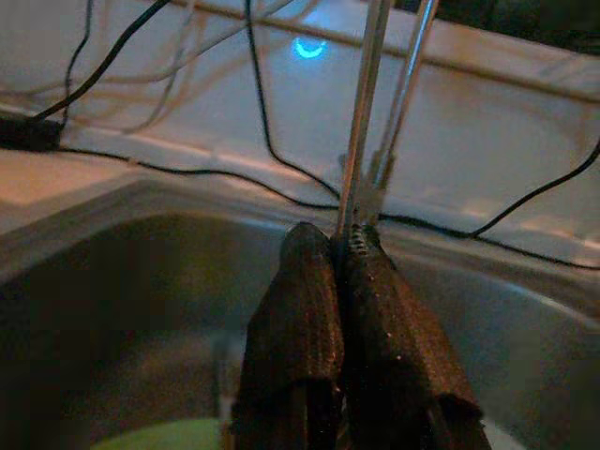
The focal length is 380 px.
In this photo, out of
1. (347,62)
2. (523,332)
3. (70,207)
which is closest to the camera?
(70,207)

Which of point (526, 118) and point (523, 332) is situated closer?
point (523, 332)

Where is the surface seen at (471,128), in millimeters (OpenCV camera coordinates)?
(206, -111, 457)

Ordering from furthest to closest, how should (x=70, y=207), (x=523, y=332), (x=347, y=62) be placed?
(x=347, y=62) > (x=523, y=332) > (x=70, y=207)

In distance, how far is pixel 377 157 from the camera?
0.425 m

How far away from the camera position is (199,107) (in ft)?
1.541

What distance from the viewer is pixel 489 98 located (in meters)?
0.445

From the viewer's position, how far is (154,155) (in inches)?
18.96

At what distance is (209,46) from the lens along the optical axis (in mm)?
427

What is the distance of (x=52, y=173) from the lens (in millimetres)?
392

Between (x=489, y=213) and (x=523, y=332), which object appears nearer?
(x=523, y=332)

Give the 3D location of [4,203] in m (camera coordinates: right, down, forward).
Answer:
(-0.240, -0.013, 0.304)

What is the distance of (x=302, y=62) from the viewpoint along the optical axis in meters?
0.442

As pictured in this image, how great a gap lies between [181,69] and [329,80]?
0.176 meters

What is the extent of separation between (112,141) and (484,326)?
1.610ft

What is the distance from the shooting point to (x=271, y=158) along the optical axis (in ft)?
1.585

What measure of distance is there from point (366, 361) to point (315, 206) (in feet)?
1.356

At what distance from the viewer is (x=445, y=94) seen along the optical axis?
1.460 feet

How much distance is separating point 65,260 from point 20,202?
93mm

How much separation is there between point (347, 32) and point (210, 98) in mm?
179

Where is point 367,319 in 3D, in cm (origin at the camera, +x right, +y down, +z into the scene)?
(1.1, 1.7, 6.5)

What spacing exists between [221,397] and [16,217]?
0.789 feet

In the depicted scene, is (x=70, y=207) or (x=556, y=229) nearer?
(x=70, y=207)
